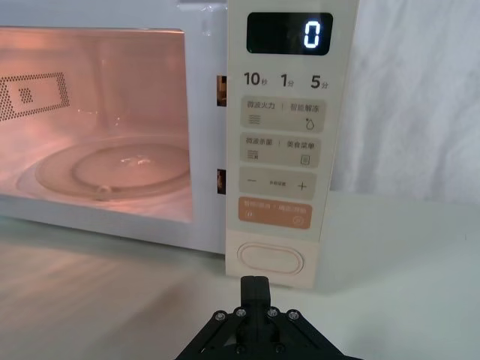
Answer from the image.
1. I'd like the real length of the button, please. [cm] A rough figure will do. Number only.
6
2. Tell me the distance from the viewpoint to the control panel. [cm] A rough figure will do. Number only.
21
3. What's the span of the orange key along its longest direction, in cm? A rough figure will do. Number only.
6
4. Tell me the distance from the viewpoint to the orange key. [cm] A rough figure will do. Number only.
24
